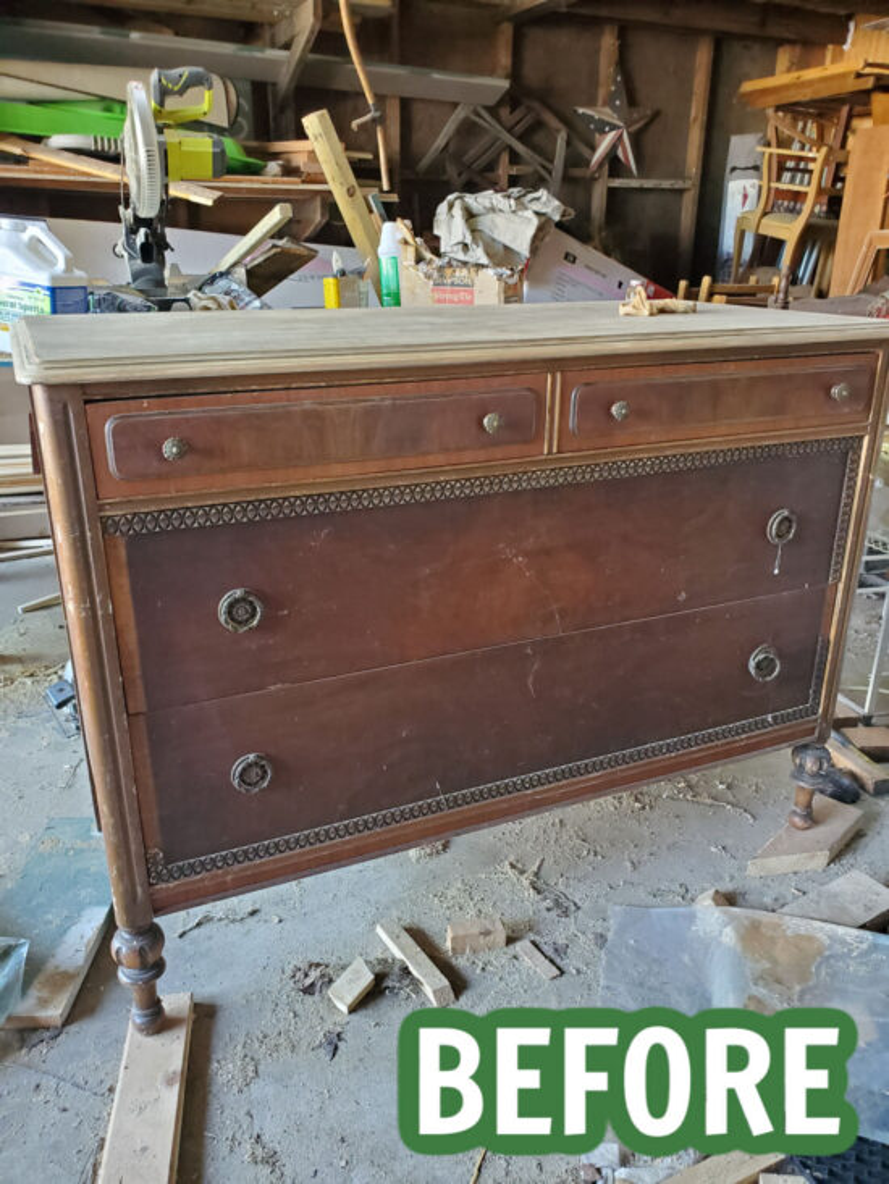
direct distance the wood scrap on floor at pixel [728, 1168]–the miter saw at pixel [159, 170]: 183 cm
